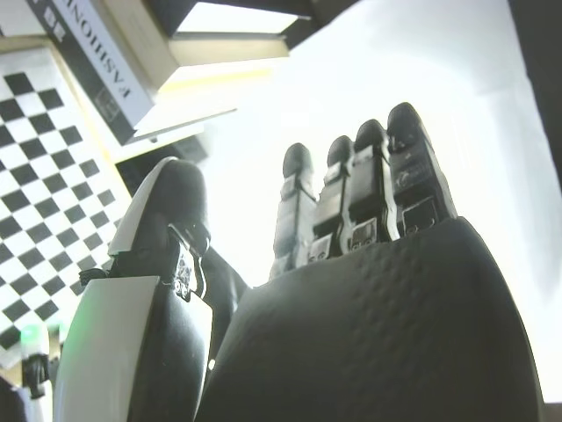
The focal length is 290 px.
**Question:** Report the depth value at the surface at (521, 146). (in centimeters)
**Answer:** I'd estimate 37.4 cm.

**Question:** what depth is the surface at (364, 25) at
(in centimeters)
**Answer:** It's about 39.0 cm away.

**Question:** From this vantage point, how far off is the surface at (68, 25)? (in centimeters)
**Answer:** About 19.9 cm.

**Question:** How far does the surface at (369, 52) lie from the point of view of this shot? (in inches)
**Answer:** The surface at (369, 52) sits about 15.9 in away.

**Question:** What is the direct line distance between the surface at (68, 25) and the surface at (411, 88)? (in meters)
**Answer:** 0.384 m

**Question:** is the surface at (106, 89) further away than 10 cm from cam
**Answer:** yes

